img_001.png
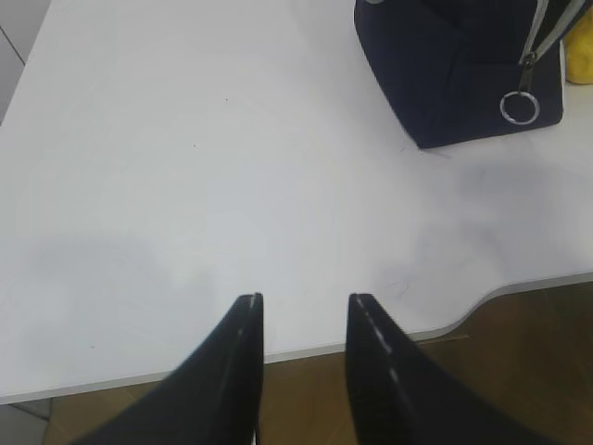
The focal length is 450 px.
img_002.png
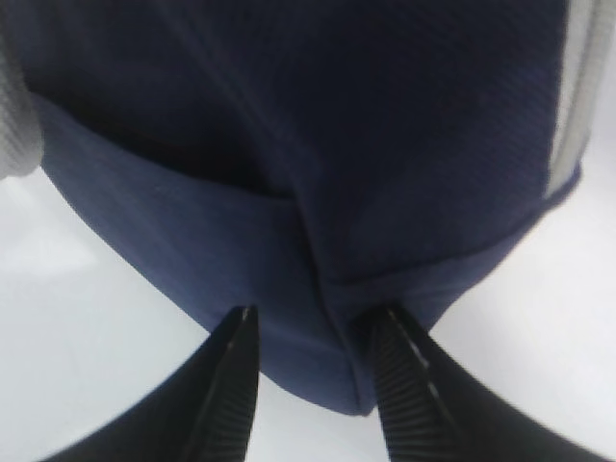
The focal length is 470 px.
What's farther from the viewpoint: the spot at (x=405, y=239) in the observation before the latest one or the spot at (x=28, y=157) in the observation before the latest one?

The spot at (x=28, y=157) in the observation before the latest one.

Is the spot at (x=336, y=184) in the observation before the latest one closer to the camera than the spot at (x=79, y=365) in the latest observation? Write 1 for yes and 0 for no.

0

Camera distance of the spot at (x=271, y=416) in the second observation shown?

About 23.4 cm.

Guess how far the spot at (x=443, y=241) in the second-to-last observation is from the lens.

About 35.5 cm.

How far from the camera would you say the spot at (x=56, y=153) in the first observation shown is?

About 46.3 cm.

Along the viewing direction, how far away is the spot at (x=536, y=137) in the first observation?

About 41.1 cm.

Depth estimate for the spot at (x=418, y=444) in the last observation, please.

About 8.1 cm.

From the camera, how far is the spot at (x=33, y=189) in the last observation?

About 28.9 cm.

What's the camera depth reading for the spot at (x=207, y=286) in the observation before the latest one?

About 35.1 cm.

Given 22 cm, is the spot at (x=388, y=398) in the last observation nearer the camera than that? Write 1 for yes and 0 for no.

1

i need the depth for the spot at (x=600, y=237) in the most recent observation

About 27.2 cm.

